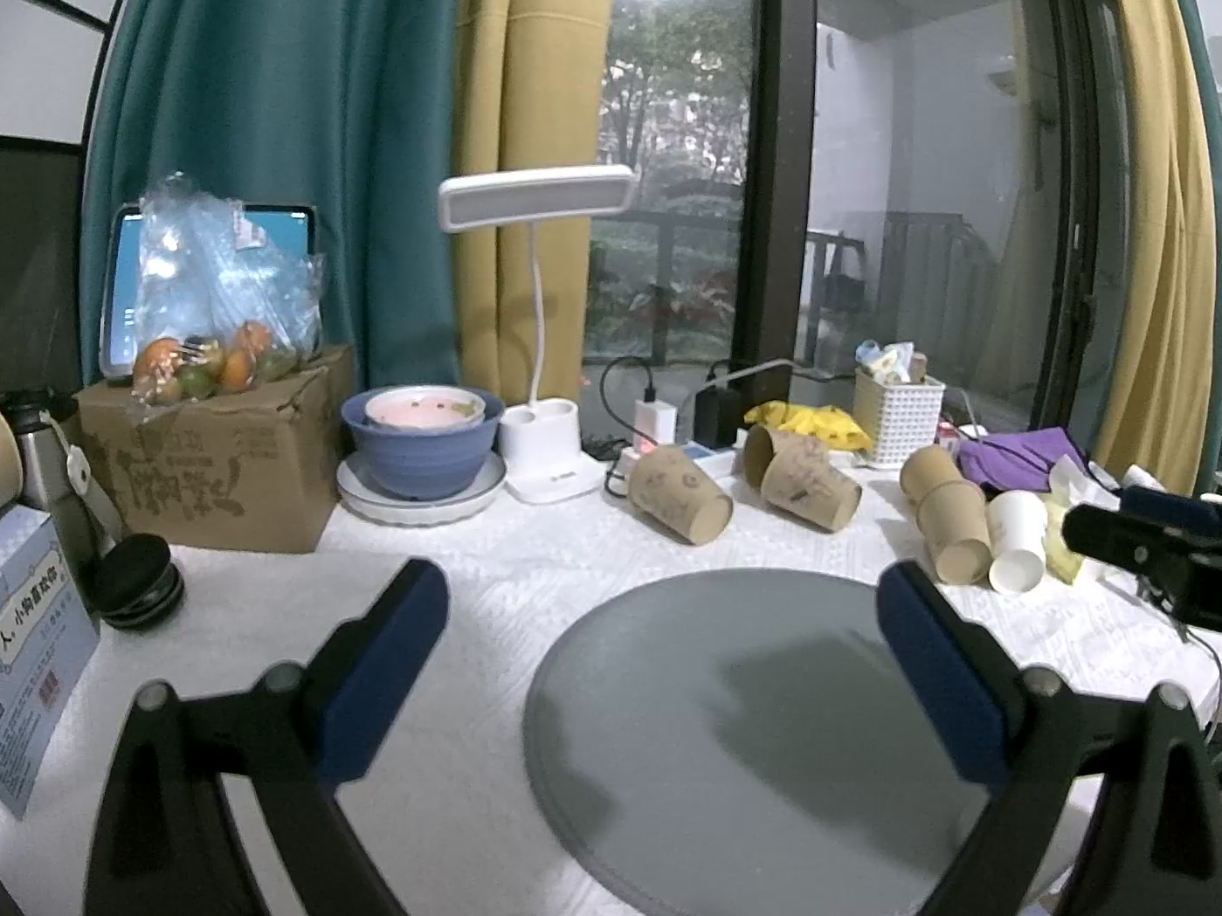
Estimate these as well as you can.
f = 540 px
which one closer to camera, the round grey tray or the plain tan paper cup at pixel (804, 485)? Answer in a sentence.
The round grey tray is closer.
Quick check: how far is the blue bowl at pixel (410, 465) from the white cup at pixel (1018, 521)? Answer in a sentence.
The distance is about 21.7 inches.
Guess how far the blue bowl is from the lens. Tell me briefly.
Depth: 17.5 inches.
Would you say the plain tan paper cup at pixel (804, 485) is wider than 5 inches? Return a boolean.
false
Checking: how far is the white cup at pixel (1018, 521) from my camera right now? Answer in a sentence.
I'd estimate 15.8 inches.
